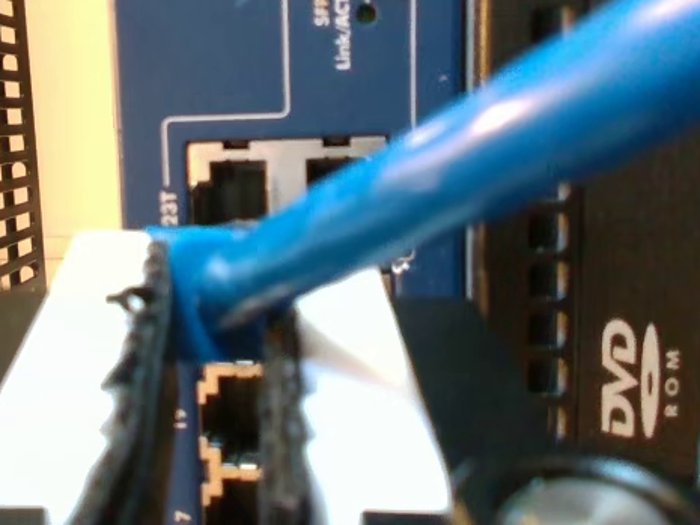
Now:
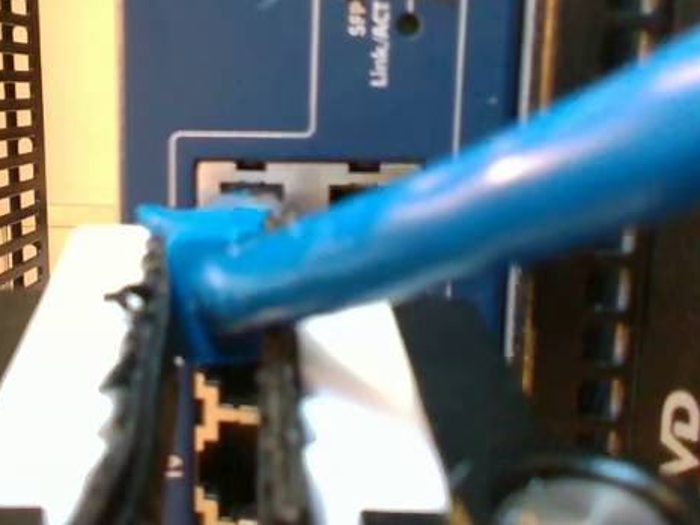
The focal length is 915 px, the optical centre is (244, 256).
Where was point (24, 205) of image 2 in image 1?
[20, 227]
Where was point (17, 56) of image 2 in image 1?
[8, 83]
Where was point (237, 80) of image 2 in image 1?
[218, 69]
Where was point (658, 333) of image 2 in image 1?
[593, 267]
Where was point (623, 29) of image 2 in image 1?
[548, 6]
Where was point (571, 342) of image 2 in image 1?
[518, 279]
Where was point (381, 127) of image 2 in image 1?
[347, 104]
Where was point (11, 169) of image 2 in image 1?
[6, 192]
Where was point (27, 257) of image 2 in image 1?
[25, 279]
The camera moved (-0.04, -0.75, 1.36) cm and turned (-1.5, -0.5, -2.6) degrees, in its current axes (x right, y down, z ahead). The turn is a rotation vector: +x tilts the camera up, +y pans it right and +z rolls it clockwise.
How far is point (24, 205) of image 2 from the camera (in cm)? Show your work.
Same point in image 1: (20, 227)
Lens distortion: small
With the camera's turn undone = (20, 227) rotated by (1.5, 0.5, 2.6) degrees = (30, 193)
Parallax in y = 193 - 205 = -12 px
Pixels from centre = 193 - 256 = -63 px
Depth = (focal length * move down - pixels from centre * move ahead) / parallax = (915 * (-0.75) - (-63) * 1.36) / (-12) = (-686.25 - (-85.68)) / (-12) = -600.57 / (-12) = 50.0 cm
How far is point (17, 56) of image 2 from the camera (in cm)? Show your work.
Same point in image 1: (8, 83)
Lens distortion: small
With the camera's turn undone = (8, 83) rotated by (1.5, 0.5, 2.6) degrees = (24, 48)
Parallax in y = 48 - 56 = -8 px, too small to triangulate
Depth by eye: about 47.5 cm
